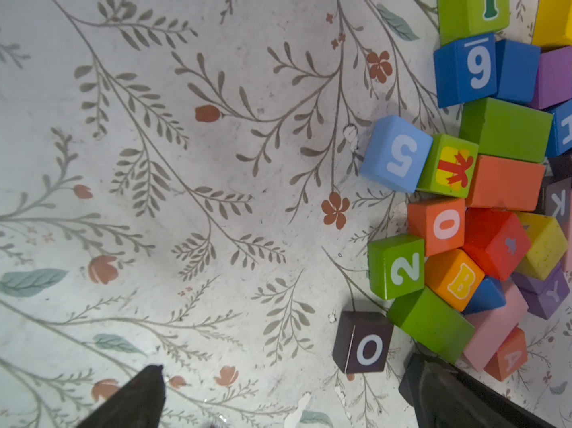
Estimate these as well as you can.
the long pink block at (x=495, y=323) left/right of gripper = right
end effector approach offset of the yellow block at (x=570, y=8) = 5 inches
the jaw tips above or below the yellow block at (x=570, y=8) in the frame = below
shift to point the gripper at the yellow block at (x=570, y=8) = 6 inches to the right, 5 inches up
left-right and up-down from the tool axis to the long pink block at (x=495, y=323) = 5 inches to the right, 2 inches down
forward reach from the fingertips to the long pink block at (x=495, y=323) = 3 inches
